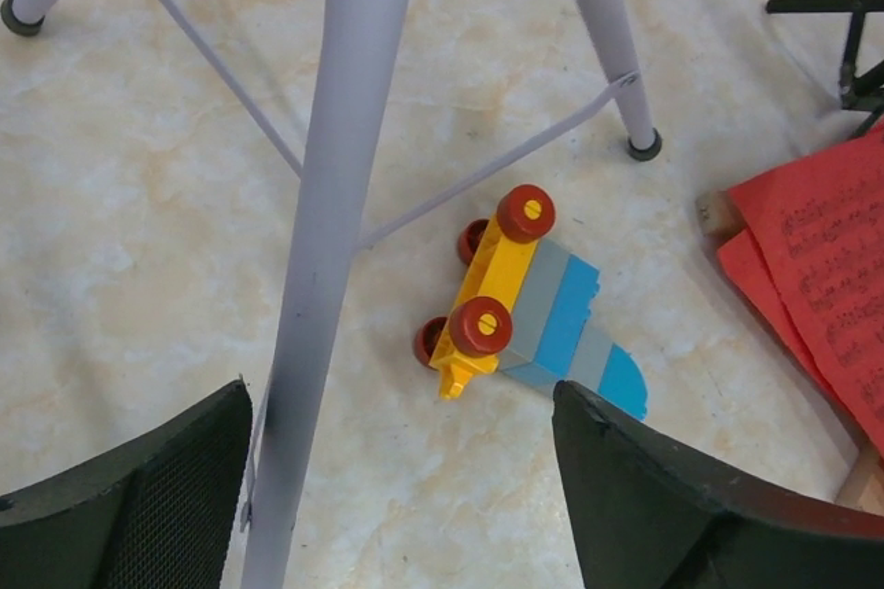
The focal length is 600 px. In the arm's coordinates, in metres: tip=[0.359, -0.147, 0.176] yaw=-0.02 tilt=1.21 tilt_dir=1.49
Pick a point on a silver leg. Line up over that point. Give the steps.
Silver leg: pixel (361, 18)
Going straight down, the gripper lands at: (353, 460)
Error right in the image ~ -0.018 m
Error up in the image ~ 0.048 m
Image right, in the arm's axes = (cos(yaw), sin(yaw)) = (cos(-0.02), sin(-0.02)) = (1.000, -0.020)
Image up, in the arm's axes = (-sin(yaw), cos(yaw)) = (0.020, 1.000)
Move = error right * image right + error up * image up = -0.018 * (1.000, -0.020) + 0.048 * (0.020, 1.000) = (-0.017, 0.048) m
Target = tip + move = (0.359, -0.147) + (-0.017, 0.048) = (0.342, -0.099) m
Distance to move = sqrt((-0.017)**2 + 0.048**2) = 0.051 m
Lined up before the move (within 0.02 m)? 0.051 >= 0.02, so no
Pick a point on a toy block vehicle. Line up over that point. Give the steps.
Toy block vehicle: pixel (515, 330)
Going straight down, the gripper lands at: (353, 460)
Error right in the image ~ 0.073 m
Error up in the image ~ 0.058 m
Image right, in the arm's axes = (cos(yaw), sin(yaw)) = (cos(-0.02), sin(-0.02)) = (1.000, -0.020)
Image up, in the arm's axes = (-sin(yaw), cos(yaw)) = (0.020, 1.000)
Move = error right * image right + error up * image up = 0.073 * (1.000, -0.020) + 0.058 * (0.020, 1.000) = (0.074, 0.057) m
Target = tip + move = (0.359, -0.147) + (0.074, 0.057) = (0.433, -0.090) m
Distance to move = sqrt(0.074**2 + 0.057**2) = 0.093 m
Lined up before the move (within 0.02 m)? 0.093 >= 0.02, so no
